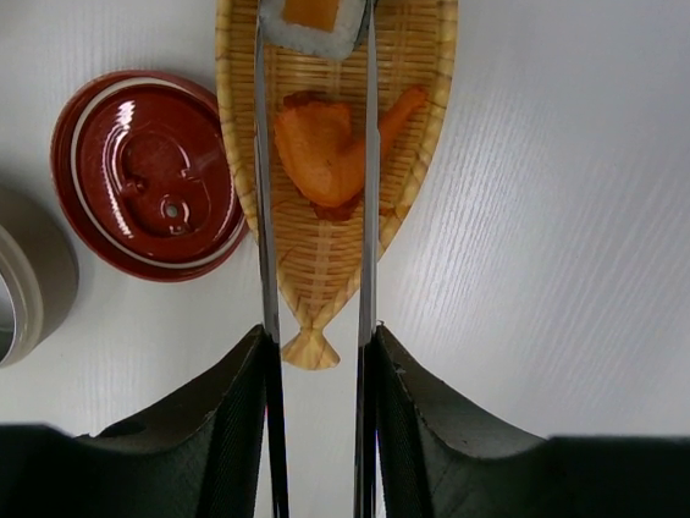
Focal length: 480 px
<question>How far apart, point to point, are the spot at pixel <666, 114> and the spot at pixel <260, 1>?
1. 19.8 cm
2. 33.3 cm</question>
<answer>1</answer>
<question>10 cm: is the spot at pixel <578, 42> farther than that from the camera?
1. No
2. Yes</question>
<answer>2</answer>
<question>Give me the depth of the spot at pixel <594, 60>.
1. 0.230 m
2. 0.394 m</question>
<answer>1</answer>
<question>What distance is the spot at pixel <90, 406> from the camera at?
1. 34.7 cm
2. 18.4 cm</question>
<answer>1</answer>
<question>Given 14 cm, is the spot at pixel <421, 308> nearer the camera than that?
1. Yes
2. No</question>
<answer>2</answer>
